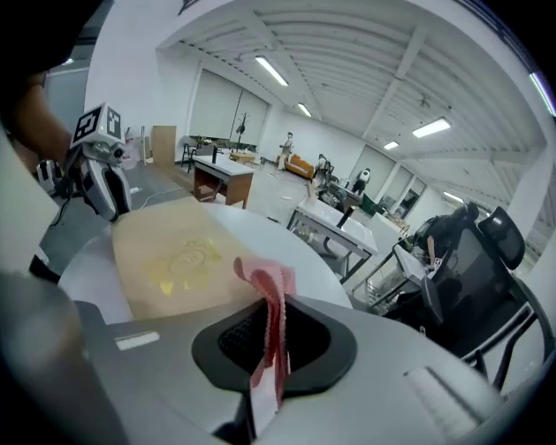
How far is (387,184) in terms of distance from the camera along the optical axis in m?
5.04

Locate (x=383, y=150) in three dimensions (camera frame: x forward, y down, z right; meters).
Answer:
(4.667, -3.250, 4.693)

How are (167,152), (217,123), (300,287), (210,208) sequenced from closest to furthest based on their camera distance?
1. (300,287)
2. (210,208)
3. (167,152)
4. (217,123)

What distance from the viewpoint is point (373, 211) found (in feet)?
16.74

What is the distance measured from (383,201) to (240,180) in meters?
6.78

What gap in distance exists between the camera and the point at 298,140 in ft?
19.12

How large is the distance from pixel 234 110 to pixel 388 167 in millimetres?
6733

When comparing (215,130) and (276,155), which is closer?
(215,130)

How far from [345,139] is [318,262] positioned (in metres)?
6.82

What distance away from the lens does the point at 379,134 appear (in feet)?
11.75

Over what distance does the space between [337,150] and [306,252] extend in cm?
668.7

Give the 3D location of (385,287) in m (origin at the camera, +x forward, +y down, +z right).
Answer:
(1.367, 0.859, 1.434)

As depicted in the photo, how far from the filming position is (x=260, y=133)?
18.254ft

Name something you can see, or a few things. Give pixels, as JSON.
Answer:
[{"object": "pink cloth", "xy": [269, 298]}, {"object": "black office chair", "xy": [473, 263]}]

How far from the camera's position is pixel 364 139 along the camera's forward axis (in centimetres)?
475.9

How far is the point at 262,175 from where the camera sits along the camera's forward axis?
4379 mm

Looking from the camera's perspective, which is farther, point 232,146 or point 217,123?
point 232,146

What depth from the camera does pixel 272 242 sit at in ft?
0.95
